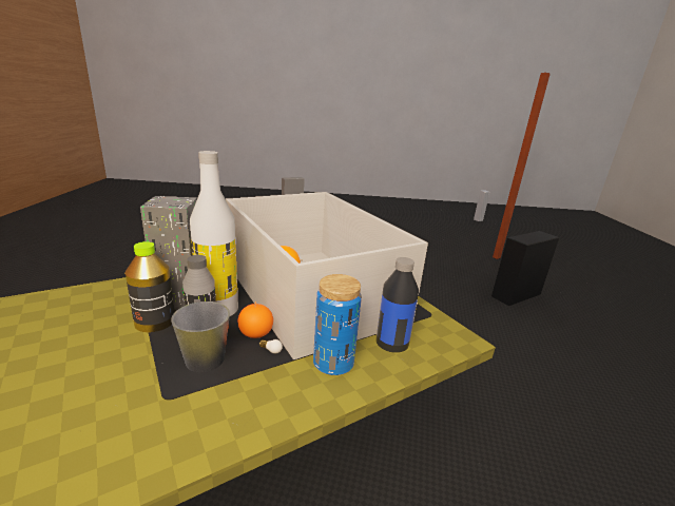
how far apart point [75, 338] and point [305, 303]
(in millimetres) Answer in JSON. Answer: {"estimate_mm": 396}
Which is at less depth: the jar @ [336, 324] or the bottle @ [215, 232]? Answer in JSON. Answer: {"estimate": "jar"}
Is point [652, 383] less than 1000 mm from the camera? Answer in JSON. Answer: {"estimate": false}
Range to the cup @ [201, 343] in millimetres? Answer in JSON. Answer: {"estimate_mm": 529}
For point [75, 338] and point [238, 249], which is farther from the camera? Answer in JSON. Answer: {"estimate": "point [238, 249]"}
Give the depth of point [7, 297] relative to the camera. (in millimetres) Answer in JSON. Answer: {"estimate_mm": 710}
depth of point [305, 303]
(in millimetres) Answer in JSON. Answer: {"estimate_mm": 569}
